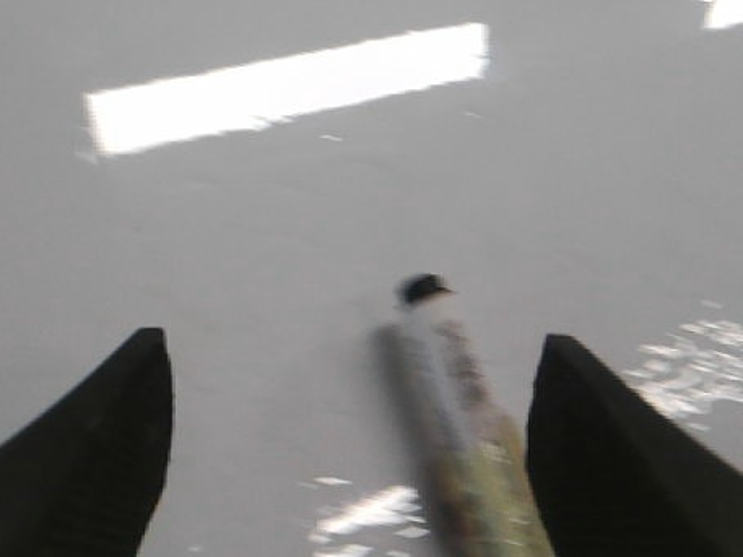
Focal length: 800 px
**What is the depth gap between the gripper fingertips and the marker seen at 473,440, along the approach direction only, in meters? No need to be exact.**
Roughly 0.08 m

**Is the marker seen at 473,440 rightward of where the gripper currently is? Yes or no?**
Yes

